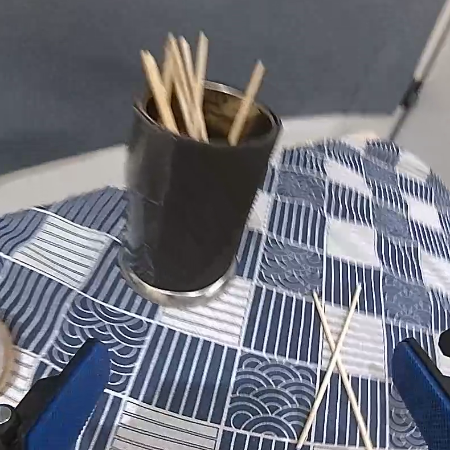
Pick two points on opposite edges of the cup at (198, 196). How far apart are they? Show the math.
Real size: about 9.7 cm
Edge pixels: (126, 172), (248, 213)
Size in the image = sqrt((248 - 126)^2 + (213 - 172)^2) = 129 px
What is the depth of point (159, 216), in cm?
24.2
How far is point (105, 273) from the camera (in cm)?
30.4
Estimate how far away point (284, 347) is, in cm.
30.7
